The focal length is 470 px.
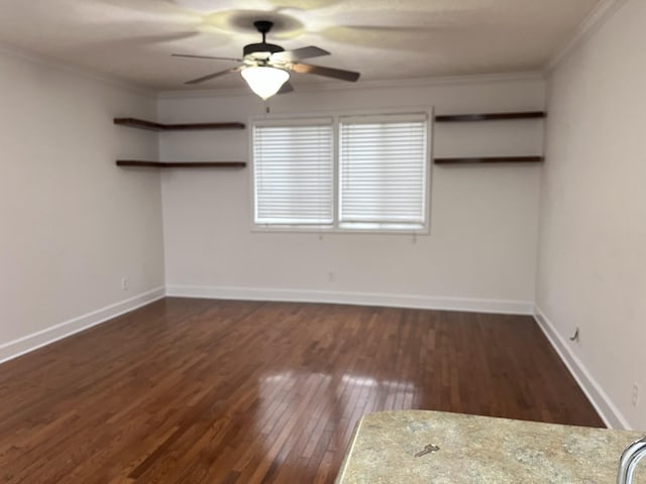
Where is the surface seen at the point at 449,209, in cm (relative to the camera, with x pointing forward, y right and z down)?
(523, 140, -36)

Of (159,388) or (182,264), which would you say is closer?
(159,388)

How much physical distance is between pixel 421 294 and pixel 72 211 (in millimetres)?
3753

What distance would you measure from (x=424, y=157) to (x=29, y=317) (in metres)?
4.15

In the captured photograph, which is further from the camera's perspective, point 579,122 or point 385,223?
point 385,223

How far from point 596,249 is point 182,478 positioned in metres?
2.82

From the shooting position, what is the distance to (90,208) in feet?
15.6

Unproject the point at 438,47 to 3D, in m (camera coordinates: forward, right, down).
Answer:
(3.88, 0.95, -1.60)

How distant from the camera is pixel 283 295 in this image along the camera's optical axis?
227 inches

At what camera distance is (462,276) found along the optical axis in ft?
17.3

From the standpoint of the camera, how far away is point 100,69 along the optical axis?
4.53 m

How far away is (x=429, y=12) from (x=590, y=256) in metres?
1.94

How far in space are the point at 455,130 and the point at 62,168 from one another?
3969 mm

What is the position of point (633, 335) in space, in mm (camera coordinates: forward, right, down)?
(2467, 1624, 488)

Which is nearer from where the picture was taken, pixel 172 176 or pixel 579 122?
pixel 579 122

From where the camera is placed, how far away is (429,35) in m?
3.53

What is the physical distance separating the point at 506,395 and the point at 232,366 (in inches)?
79.4

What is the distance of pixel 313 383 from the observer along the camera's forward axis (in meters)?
3.38

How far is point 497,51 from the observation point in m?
4.01

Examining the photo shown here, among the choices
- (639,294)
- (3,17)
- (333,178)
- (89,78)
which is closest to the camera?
(639,294)

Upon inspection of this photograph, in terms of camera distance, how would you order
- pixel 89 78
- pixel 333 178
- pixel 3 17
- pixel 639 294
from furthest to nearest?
1. pixel 333 178
2. pixel 89 78
3. pixel 3 17
4. pixel 639 294

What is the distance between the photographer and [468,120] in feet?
16.3

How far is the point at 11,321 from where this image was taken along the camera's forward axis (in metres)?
3.90
